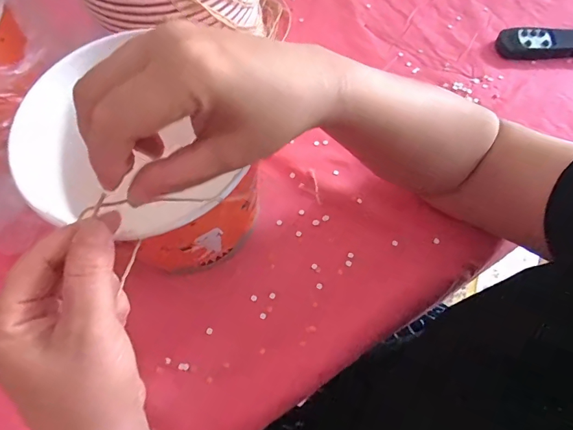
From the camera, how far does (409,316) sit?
13.62 inches

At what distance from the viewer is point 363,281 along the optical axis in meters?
0.356

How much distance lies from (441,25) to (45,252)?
0.489 m

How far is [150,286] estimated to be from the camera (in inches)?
13.47

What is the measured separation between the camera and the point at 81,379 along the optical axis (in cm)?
17.7

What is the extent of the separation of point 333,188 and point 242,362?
179mm

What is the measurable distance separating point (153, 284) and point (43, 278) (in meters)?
0.149

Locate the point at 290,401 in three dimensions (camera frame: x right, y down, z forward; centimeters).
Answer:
(0.3, 15.1, 32.4)

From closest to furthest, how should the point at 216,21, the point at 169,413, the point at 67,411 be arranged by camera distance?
the point at 67,411 → the point at 169,413 → the point at 216,21

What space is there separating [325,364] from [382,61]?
1.132 feet

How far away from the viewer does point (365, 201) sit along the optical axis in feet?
1.255

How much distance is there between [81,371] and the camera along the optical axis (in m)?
0.177

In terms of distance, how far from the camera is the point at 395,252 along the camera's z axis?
1.204 ft

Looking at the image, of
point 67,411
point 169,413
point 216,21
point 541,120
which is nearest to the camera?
point 67,411

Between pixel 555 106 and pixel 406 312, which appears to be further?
pixel 555 106

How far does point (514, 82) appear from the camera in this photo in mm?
438

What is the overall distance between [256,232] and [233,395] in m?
0.141

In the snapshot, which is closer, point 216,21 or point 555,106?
point 216,21

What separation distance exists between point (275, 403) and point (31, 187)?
0.767 feet

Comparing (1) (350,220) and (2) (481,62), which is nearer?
(1) (350,220)

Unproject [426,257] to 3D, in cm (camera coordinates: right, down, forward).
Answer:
(12.8, 3.9, 36.3)

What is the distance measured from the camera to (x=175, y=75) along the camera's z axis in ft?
0.528

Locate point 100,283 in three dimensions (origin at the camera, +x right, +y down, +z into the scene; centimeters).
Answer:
(-8.6, 3.2, 19.2)
